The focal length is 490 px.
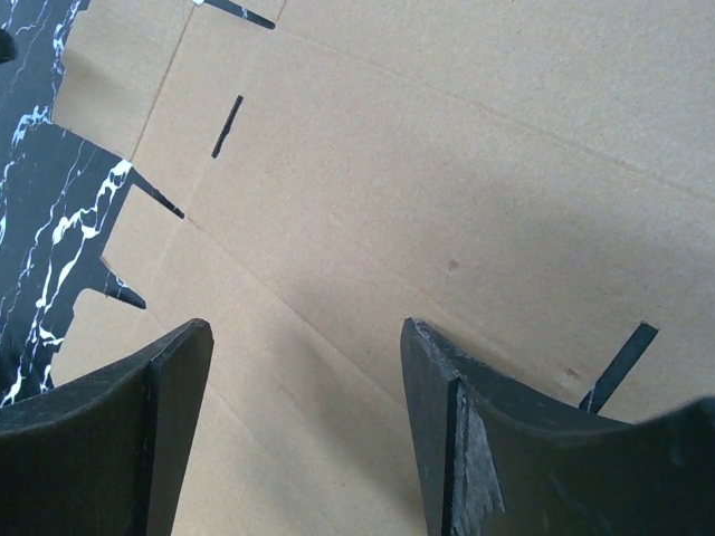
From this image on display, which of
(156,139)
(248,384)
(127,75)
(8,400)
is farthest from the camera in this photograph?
(8,400)

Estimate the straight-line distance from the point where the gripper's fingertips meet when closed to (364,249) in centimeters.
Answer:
3.8

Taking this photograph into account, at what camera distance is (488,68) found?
15.2 centimetres

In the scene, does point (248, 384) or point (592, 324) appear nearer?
point (592, 324)

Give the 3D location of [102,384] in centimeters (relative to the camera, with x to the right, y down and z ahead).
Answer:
(-4.8, 2.2, 8.8)

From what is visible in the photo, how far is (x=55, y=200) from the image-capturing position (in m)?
0.294

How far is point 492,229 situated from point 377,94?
0.066m

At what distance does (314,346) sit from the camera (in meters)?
0.176

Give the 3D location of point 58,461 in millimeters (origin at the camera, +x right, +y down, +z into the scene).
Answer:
(-40, 26, 62)

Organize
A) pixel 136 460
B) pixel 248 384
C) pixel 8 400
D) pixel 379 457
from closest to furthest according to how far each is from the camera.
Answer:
pixel 136 460 → pixel 379 457 → pixel 248 384 → pixel 8 400

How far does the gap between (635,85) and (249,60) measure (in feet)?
0.494

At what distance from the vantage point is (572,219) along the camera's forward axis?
0.443ft

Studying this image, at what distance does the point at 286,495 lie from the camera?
0.175 meters

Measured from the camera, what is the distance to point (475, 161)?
0.495ft

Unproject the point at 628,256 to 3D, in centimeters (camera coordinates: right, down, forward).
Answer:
(6.9, -0.3, 12.7)

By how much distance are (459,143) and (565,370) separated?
0.074m

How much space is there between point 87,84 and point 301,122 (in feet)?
0.593

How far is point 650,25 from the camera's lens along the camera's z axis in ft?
0.427

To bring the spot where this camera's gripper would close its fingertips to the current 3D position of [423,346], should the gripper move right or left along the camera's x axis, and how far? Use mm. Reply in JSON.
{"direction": "right", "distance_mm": 33}

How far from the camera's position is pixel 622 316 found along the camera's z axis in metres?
0.126

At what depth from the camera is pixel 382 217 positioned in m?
0.166

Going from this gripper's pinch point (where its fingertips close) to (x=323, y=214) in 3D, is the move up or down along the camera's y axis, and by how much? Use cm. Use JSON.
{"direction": "up", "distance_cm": 3.9}

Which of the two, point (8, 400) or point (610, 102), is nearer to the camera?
point (610, 102)

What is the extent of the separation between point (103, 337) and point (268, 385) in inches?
4.74

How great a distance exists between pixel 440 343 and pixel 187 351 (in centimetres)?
6.4

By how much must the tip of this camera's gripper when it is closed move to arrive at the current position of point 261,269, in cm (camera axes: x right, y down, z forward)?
(-2.2, -1.8, 4.5)

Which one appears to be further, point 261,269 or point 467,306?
point 261,269
